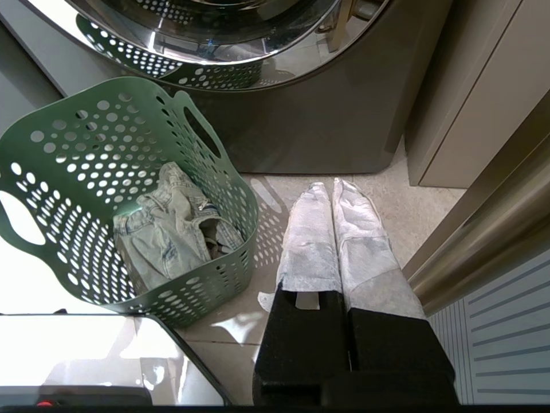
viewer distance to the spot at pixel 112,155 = 29.9 inches
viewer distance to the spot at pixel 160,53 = 21.5 inches
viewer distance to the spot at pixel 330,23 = 19.4 inches
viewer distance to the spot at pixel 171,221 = 31.6 inches
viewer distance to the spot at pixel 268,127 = 28.1 inches
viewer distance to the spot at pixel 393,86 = 23.8 inches
